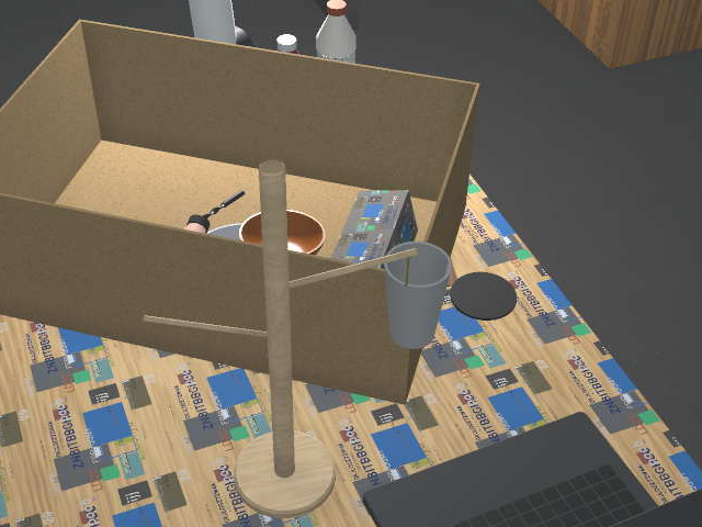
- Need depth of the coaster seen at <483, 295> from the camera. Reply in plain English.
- Roughly 1.49 m.
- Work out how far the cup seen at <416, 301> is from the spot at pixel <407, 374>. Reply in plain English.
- It's about 0.21 m.
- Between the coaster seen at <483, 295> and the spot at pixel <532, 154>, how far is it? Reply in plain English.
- ~1.53 m
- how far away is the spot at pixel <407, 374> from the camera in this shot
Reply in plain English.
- Approximately 1.31 m.
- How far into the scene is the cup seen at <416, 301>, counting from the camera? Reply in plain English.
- Its depth is about 1.12 m.
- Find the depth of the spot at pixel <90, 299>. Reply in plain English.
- Maybe 1.38 m.
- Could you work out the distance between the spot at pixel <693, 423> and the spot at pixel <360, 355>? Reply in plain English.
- Around 1.21 m, point to point.
